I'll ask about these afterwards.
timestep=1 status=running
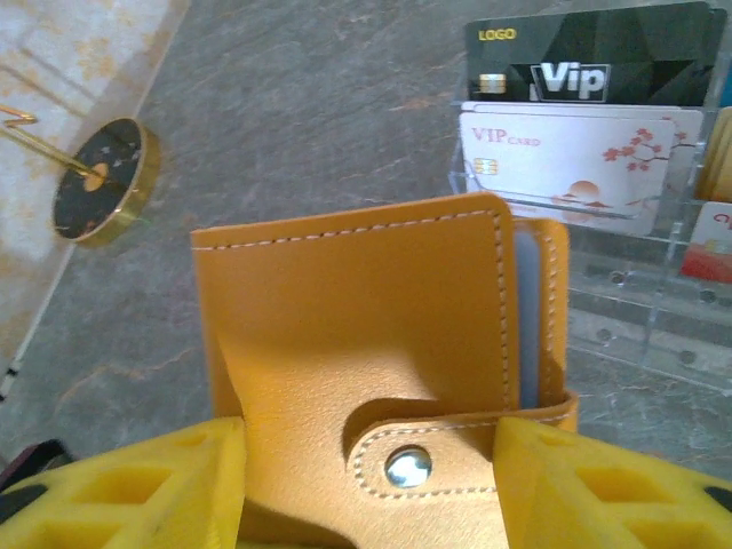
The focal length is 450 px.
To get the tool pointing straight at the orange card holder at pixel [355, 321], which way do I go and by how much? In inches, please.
Left: 0.1 inches; up: 1.0 inches.

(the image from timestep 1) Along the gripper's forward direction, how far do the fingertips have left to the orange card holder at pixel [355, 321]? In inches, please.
Around 0.2 inches.

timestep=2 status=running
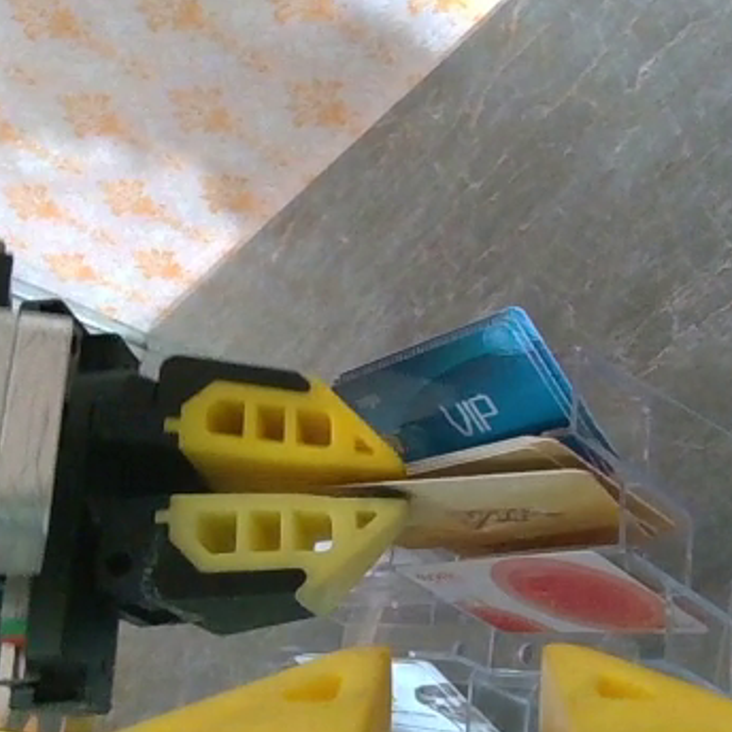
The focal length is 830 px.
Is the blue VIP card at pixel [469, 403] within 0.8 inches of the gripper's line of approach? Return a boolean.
False

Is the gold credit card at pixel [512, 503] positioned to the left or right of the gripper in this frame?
Right.

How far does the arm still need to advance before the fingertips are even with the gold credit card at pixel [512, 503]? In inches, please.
Around 4.6 inches.

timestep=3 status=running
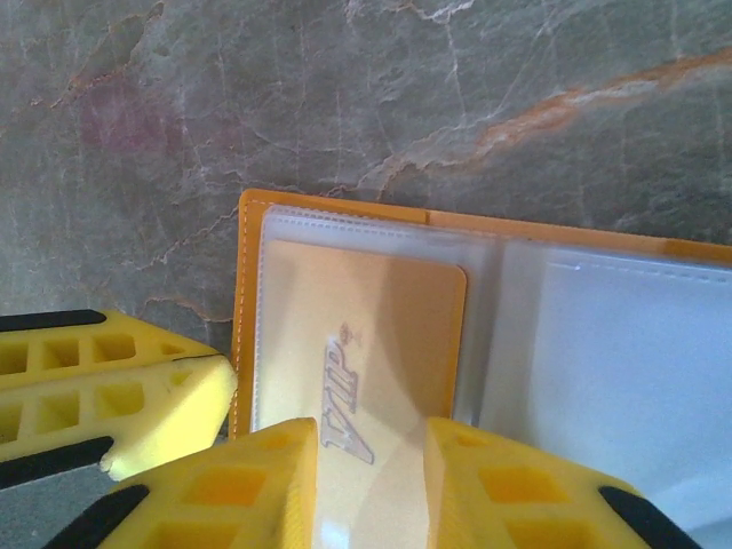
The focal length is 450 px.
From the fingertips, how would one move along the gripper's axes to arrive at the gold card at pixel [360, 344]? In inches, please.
Left: 0.1 inches; up: 0.4 inches; forward: 0.7 inches.

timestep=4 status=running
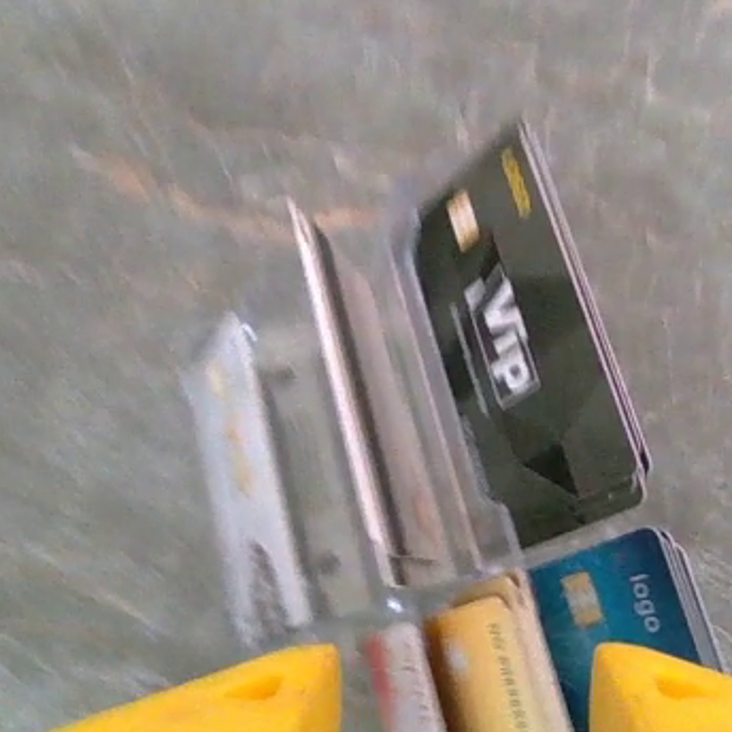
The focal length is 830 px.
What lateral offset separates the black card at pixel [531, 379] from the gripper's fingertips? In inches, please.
Right: 0.6 inches.

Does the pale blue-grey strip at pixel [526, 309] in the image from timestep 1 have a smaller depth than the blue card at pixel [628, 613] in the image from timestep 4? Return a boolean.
True

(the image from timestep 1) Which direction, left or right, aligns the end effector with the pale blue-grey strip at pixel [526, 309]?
Right.

